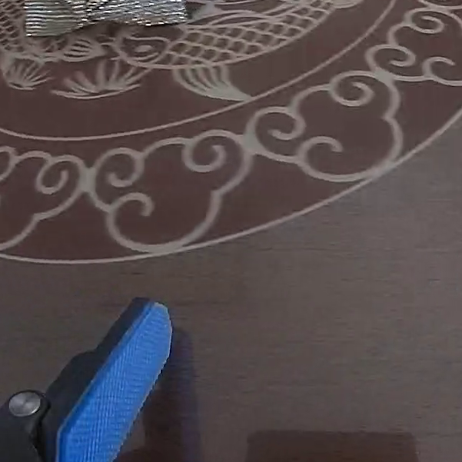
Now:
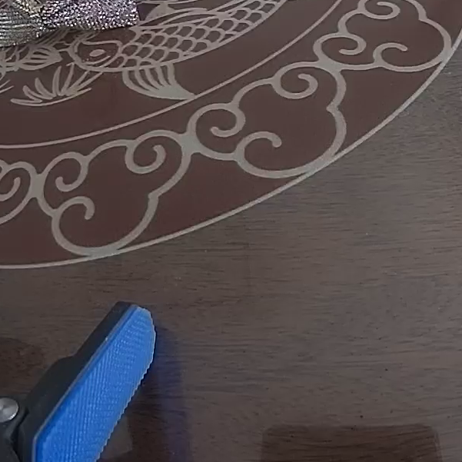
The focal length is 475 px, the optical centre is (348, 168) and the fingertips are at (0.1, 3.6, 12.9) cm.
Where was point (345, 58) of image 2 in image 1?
[397, 69]
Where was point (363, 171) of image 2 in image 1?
[418, 179]
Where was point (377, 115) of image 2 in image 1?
[430, 126]
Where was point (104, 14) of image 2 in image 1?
[152, 10]
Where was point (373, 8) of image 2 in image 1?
[419, 21]
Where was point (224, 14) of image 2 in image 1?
[273, 19]
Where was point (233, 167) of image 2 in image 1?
[295, 170]
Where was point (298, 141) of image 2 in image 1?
[358, 147]
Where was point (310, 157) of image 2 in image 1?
[370, 163]
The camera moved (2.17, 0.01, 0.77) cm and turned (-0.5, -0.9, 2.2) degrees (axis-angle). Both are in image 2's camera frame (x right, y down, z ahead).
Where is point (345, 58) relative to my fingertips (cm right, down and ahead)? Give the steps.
Same point in image 1: (397, 69)
Lens distortion: small
With the camera's turn undone = (397, 69) rotated by (0.5, 0.9, -2.2) degrees = (401, 63)
Parallax in x = 401 - 345 = 56 px
Pixels from centre = 401 - 348 = 53 px
Depth = (focal length * move right - pixels from centre * move ahead) / parallax = (475 * 2.17 - 53 * 0.77) / 56 = (1030.75 - 40.81) / 56 = 989.94 / 56 = 17.7 cm
Right of the camera = (x - centre x) * depth / focal length = (345 - 348) * 17.7 / 475 = -0.1 cm
Down from the camera = (y - centre y) * depth / focal length = (58 - 168) * 17.7 / 475 = -4.1 cm
Offset = (right, down, depth) - fingertips = (-0.1, -4.1, 17.7) - (0.1, 3.6, 12.9) = (-0.2, -7.7, 4.8) cm
Between the fingers? no
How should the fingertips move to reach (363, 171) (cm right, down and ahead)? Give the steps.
Same point in image 1: (418, 179)
Lens distortion: small
With the camera's turn undone = (418, 179) rotated by (0.5, 0.9, -2.2) degrees = (426, 172)
Parallax in x = 426 - 363 = 63 px
Pixels from centre = 426 - 348 = 78 px
Depth = (focal length * move right - pixels from centre * move ahead) / parallax = (475 * 2.17 - 78 * 0.77) / 63 = (1030.75 - 60.06) / 63 = 970.69 / 63 = 15.4 cm
Right of the camera = (x - centre x) * depth / focal length = (363 - 348) * 15.4 / 475 = 0.5 cm
Down from the camera = (y - centre y) * depth / focal length = (171 - 168) * 15.4 / 475 = 0.1 cm
Offset = (right, down, depth) - fingertips = (0.5, 0.1, 15.4) - (0.1, 3.6, 12.9) = (0.4, -3.5, 2.5) cm
Between the fingers? no
